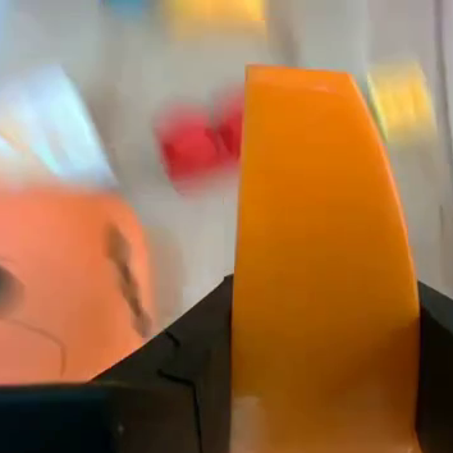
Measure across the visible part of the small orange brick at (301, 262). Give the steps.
Real size ≈ 3.4 cm
Edge pixels: (236, 262), (412, 262)
Apparent size = 412 - 236 = 176 px
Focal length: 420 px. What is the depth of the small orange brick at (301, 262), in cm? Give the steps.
Distance = focal length · real size / apparent size = 420 · 3.4 / 176 = 8.1 cm
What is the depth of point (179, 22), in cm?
26.4
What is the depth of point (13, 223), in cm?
15.5
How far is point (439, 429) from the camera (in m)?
0.08
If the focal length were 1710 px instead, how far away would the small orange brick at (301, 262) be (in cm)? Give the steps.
Distance = focal length · real size / apparent size = 1710 · 3.4 / 176 = 33.0 cm
